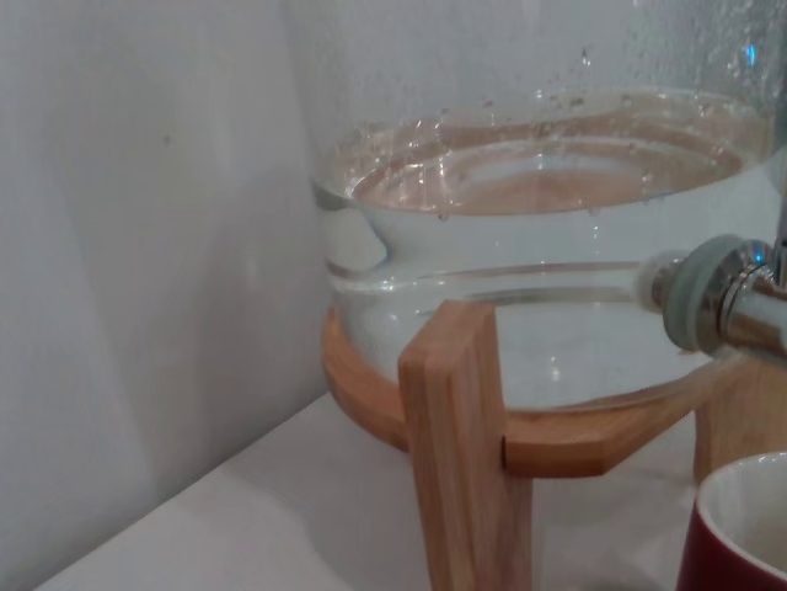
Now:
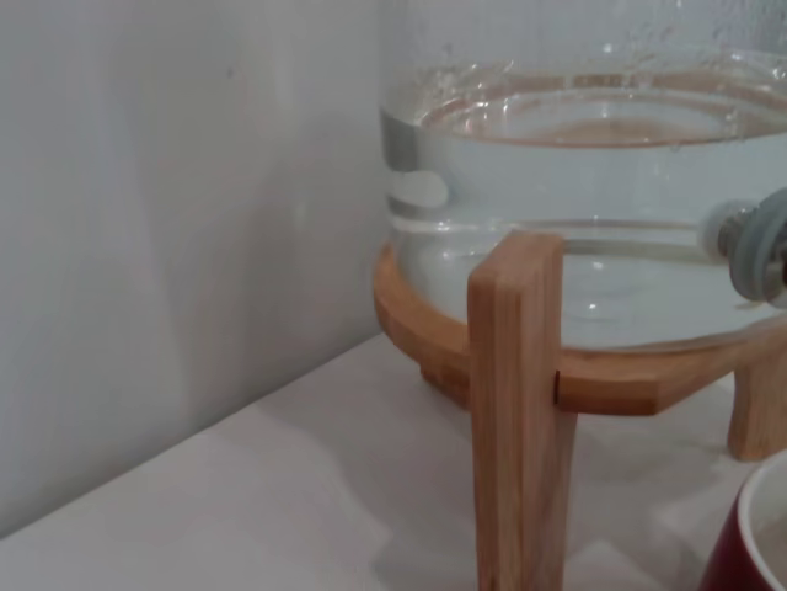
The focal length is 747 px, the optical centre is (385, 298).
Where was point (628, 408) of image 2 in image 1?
[577, 469]
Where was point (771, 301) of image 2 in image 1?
[709, 352]
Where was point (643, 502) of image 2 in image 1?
[613, 544]
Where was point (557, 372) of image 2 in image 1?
[503, 438]
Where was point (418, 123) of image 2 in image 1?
[349, 194]
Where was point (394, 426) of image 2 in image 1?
[361, 481]
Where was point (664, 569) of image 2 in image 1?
out of view
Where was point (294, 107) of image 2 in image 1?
[236, 166]
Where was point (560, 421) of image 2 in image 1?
[511, 485]
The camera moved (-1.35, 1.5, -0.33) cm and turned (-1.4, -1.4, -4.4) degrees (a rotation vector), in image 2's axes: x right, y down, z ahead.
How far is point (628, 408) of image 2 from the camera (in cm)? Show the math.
In image 1: (577, 469)
Lens distortion: small
Corrected for the turn = (577, 469) rotated by (1.4, 1.4, 4.4) degrees = (582, 466)
Parallax in y = 466 - 408 = 58 px
Pixels from centre = 466 - 298 = 168 px
Depth = (focal length * move down - pixels from centre * move ahead) / parallax = (747 * 1.5 - 168 * (-0.33)) / 58 = (1120.5 - (-55.44)) / 58 = 1175.94 / 58 = 20.3 cm
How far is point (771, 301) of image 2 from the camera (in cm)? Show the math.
In image 1: (709, 352)
Lens distortion: small
Corrected for the turn = (709, 352) rotated by (1.4, 1.4, 4.4) degrees = (726, 360)
Parallax in y = 360 - 301 = 59 px
Pixels from centre = 360 - 298 = 62 px
Depth = (focal length * move down - pixels from centre * move ahead) / parallax = (747 * 1.5 - 62 * (-0.33)) / 59 = (1120.5 - (-20.46)) / 59 = 1140.96 / 59 = 19.3 cm
